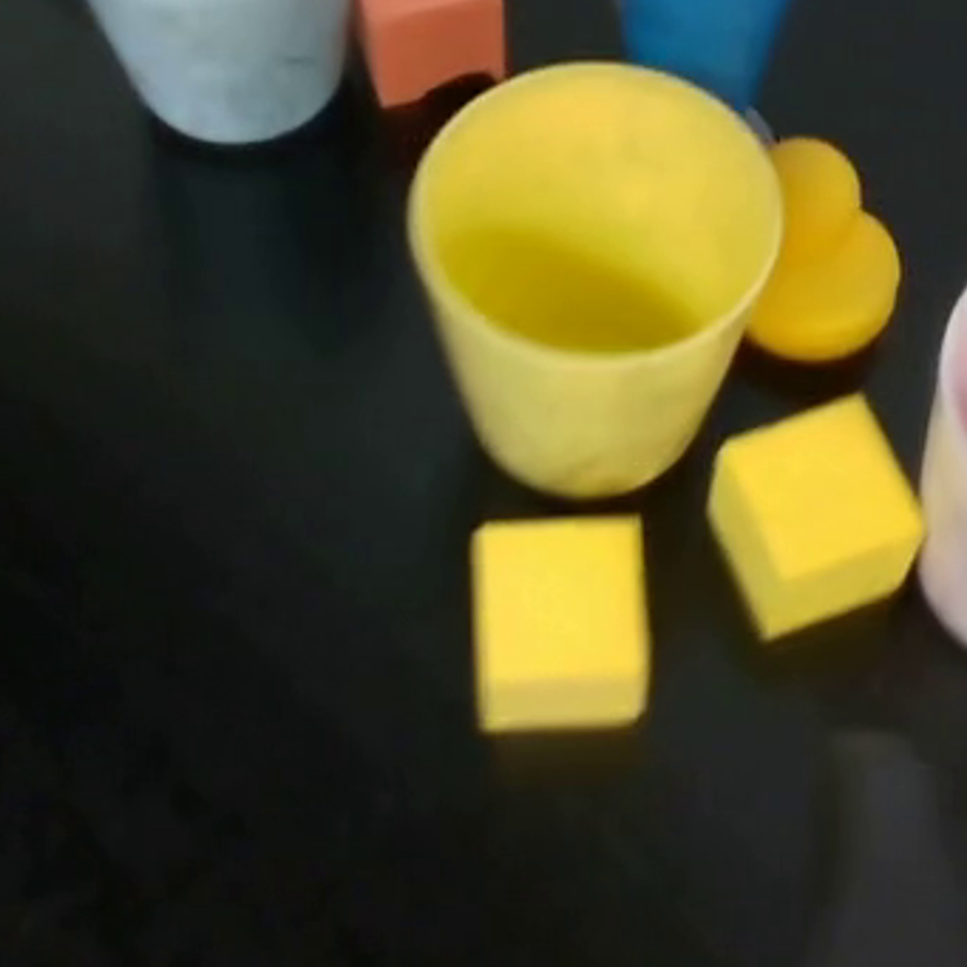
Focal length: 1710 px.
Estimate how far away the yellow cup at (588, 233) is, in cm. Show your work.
Actual size: about 10.7 cm
Endpoints: (491, 455), (659, 74)
Size in pixels = sqrt((659 - 491)^2 + (455 - 74)^2) = 416 px
Depth = focal length * actual size / size in pixels = 1710 * 10.7 / 416 = 44.0 cm
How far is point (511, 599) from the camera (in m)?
0.39
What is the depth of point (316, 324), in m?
0.47
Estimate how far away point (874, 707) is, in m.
0.42
